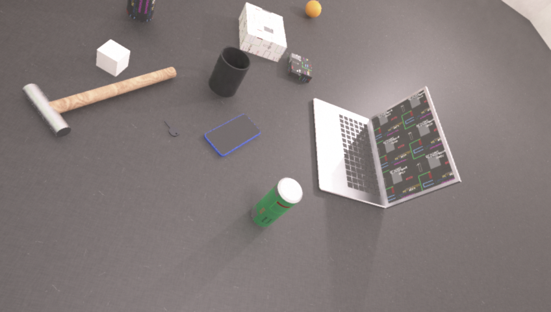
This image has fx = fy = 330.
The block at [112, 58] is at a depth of 69 centimetres.
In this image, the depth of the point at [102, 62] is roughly 71 centimetres.
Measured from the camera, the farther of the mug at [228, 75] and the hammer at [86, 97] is the mug.
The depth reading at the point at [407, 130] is 94 centimetres.
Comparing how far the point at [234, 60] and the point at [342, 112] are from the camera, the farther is the point at [342, 112].
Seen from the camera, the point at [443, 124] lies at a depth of 133 centimetres.
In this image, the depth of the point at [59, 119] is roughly 59 centimetres.
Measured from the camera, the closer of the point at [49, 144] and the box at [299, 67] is the point at [49, 144].
